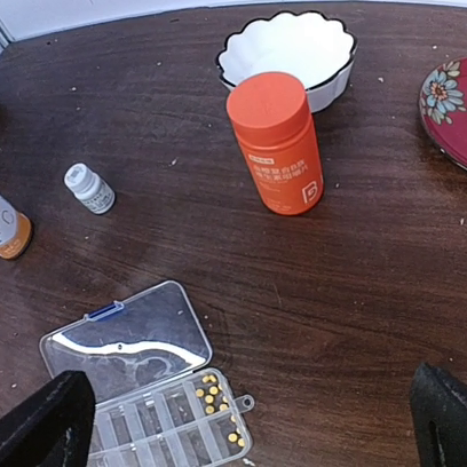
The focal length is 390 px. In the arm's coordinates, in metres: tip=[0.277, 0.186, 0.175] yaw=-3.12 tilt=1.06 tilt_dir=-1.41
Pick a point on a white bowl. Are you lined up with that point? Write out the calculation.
White bowl: at (307, 46)
Spot straight below the gripper: (314, 417)
Gap right in the image ≈ 0.035 m
Gap up in the image ≈ 0.347 m
Image right, in the arm's axes = (cos(yaw), sin(yaw)) = (cos(-3.12), sin(-3.12)) = (-1.000, -0.022)
Image up, in the arm's axes = (-sin(yaw), cos(yaw)) = (0.022, -1.000)
Move = gap right * image right + gap up * image up = 0.035 * (-1.000, -0.022) + 0.347 * (0.022, -1.000) = (-0.027, -0.348) m
Goal = tip + move = (0.277, 0.186) + (-0.027, -0.348) = (0.250, -0.162) m
Length of the move = sqrt((-0.027)^2 + (-0.348)^2) = 0.349 m
Lined up (within 0.02 m)? 0.349 >= 0.02, so no
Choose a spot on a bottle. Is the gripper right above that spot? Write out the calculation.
Bottle: at (269, 112)
Spot straight below the gripper: (314, 417)
Gap right in the image ≈ 0.001 m
Gap up in the image ≈ 0.163 m
Image right, in the arm's axes = (cos(yaw), sin(yaw)) = (cos(-3.12), sin(-3.12)) = (-1.000, -0.022)
Image up, in the arm's axes = (-sin(yaw), cos(yaw)) = (0.022, -1.000)
Move = gap right * image right + gap up * image up = 0.001 * (-1.000, -0.022) + 0.163 * (0.022, -1.000) = (0.003, -0.163) m
Goal = tip + move = (0.277, 0.186) + (0.003, -0.163) = (0.280, 0.023) m
Length of the move = sqrt(0.003^2 + (-0.163)^2) = 0.163 m
Lined up (within 0.02 m)? 0.163 >= 0.02, so no
